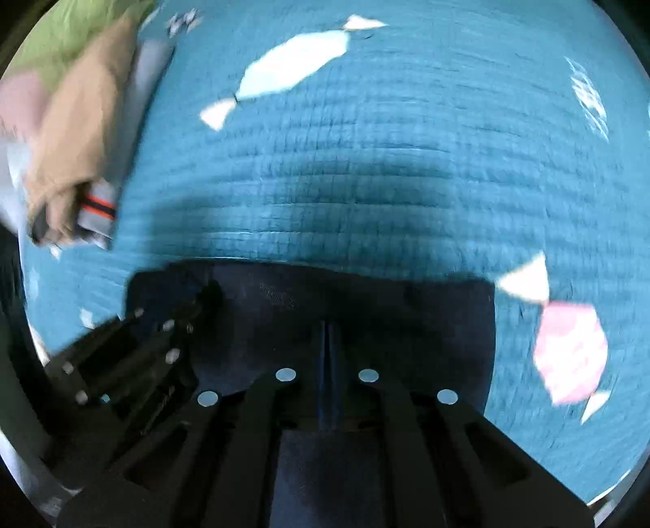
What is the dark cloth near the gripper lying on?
It is lying on a blue quilted cover with white and pink shapes on it.
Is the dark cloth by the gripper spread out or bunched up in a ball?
The dark cloth is spread out mostly flat.
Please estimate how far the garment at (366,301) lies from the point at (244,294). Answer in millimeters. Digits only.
74
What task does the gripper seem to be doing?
Handling or folding laundry
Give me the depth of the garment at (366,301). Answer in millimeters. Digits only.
134
